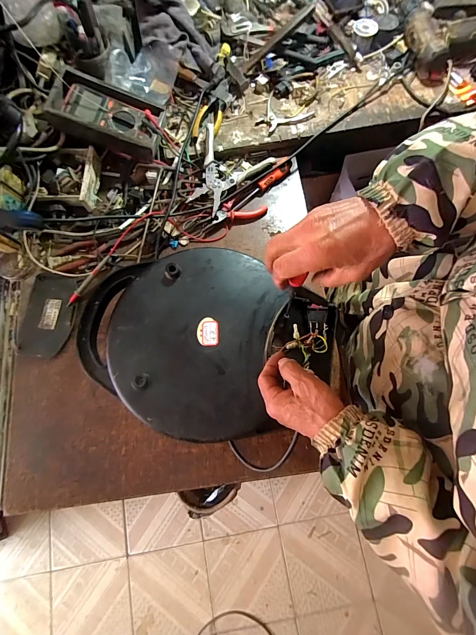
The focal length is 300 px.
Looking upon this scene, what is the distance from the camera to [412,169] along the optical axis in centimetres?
25.0

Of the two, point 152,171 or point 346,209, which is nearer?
point 346,209

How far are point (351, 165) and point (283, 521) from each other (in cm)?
145.9

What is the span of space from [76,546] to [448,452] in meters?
1.400

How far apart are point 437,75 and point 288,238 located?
0.721 meters

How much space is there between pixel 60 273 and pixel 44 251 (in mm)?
78

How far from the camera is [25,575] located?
3.677ft

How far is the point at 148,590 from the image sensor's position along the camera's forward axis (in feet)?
3.547

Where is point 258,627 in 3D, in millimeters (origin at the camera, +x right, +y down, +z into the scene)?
(72, 1075, 1032)

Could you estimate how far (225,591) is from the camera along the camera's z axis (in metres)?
1.063

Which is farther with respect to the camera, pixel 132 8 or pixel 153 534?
pixel 153 534

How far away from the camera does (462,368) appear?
0.233 metres

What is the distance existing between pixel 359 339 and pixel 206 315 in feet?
0.762

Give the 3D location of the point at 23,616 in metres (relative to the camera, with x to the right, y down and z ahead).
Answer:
(-0.777, 1.085, 1.082)

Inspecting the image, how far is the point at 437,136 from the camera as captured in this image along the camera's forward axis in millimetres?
250

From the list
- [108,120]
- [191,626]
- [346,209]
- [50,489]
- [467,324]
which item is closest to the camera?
[467,324]

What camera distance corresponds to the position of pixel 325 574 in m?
1.087

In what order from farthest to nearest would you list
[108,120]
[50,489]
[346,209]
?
[108,120] → [50,489] → [346,209]

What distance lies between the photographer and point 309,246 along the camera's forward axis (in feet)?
0.913

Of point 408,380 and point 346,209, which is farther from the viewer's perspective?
point 408,380

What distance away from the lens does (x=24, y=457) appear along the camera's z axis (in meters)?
0.500

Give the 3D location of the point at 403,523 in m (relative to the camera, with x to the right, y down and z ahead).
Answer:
(0.149, 0.185, 0.268)

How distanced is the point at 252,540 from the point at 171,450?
889mm
